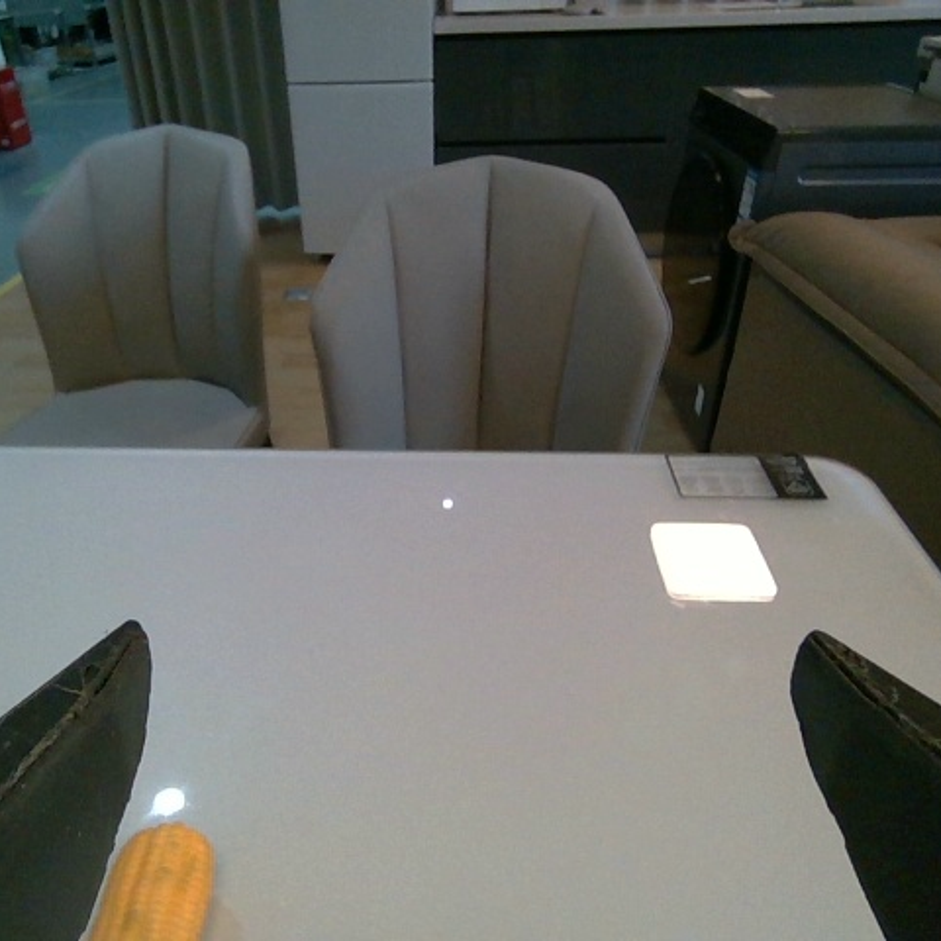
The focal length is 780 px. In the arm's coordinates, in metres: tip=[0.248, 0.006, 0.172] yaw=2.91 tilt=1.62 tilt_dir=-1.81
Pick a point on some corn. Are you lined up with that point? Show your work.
Corn: at (155, 900)
Spot straight below the gripper: below the picture
Gap right in the picture ≈ -0.135 m
Gap up in the picture ≈ 0.156 m
Picture right, in the arm's axes = (cos(yaw), sin(yaw)) = (cos(2.91), sin(2.91)) = (-0.973, 0.230)
Picture up, in the arm's axes = (-sin(yaw), cos(yaw)) = (-0.230, -0.973)
Move = gap right * picture right + gap up * picture up = -0.135 * (-0.973, 0.230) + 0.156 * (-0.230, -0.973) = (0.095, -0.183) m
Goal = tip + move = (0.248, 0.006) + (0.095, -0.183) = (0.343, -0.177) m
Distance to move = sqrt(0.095^2 + (-0.183)^2) = 0.206 m
Lined up (within 0.02 m)? 0.206 >= 0.02, so no
